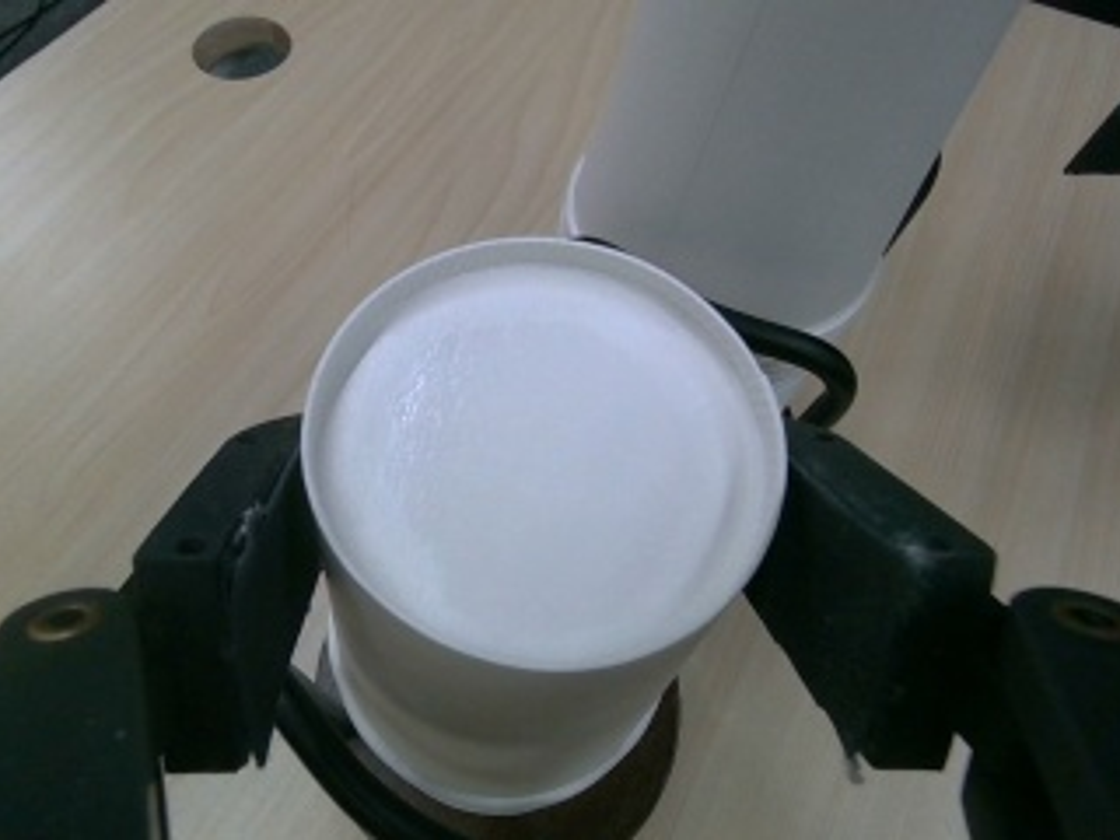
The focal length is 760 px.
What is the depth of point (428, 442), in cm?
8.5
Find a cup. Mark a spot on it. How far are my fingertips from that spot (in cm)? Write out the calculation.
Where the fingertips would meet: at (521, 471), depth ≈ 11.4 cm
Cup: at (544, 439), depth ≈ 8.5 cm
Ahead = object depth − fingertip depth = 8.5 − 11.4 = -2.9 cm
Right of the fingertips ≈ 0.0 cm
Down from the fingertips ≈ -0.5 cm
Total distance = √(ahead² + right² + down²) = √((-2.9)² + 0.0² + (-0.5)²) = 2.9 cm
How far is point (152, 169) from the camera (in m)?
0.339
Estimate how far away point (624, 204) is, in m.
0.154
